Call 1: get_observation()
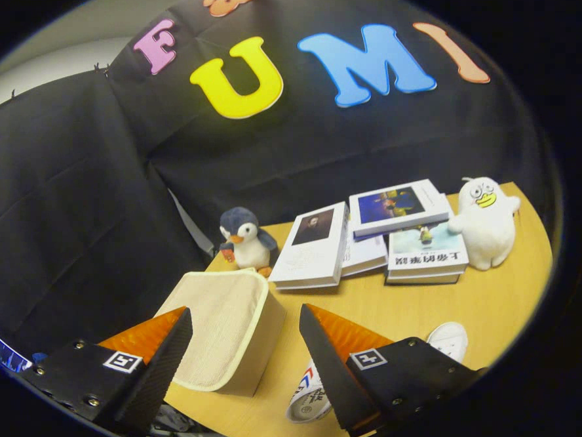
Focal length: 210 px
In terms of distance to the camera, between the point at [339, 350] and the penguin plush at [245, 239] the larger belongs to the penguin plush at [245, 239].
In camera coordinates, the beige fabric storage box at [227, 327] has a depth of 282mm.
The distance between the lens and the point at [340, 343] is 92mm.
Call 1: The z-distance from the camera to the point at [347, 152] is 634mm.
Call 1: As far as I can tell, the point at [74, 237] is 542mm from the camera.
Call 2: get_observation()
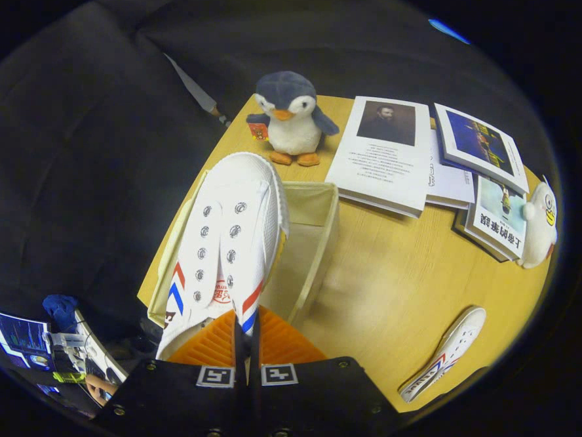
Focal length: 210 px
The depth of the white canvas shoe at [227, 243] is 135mm.
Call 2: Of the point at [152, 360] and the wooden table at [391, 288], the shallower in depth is the point at [152, 360].
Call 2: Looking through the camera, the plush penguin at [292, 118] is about 320mm away.
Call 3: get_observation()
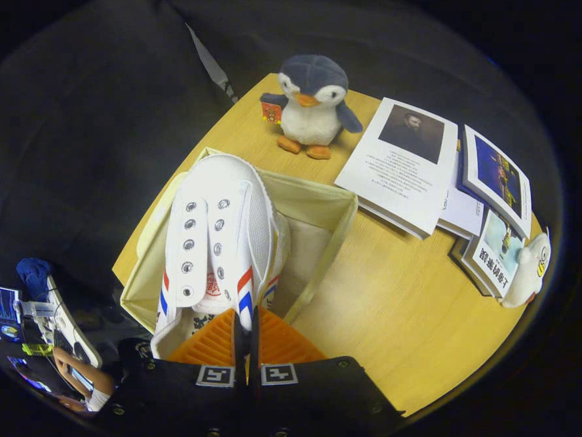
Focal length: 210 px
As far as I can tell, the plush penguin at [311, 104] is 265mm from the camera.
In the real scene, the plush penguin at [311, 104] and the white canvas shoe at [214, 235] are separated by 255mm, point to point.
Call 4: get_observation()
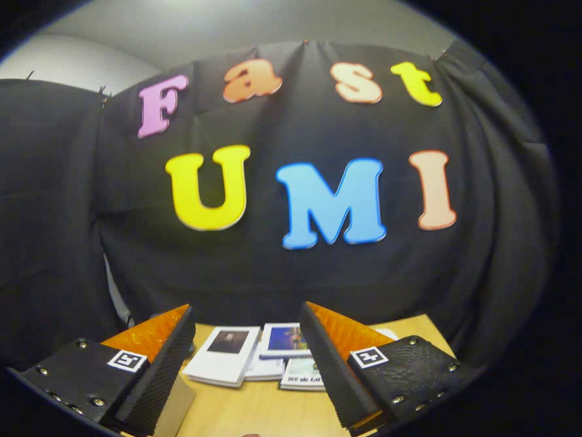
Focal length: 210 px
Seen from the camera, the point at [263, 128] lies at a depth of 679mm.
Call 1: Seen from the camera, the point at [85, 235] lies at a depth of 597mm.
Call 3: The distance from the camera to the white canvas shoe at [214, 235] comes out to 123mm.
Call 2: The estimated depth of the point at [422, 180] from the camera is 286mm.
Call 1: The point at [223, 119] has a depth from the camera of 674mm.
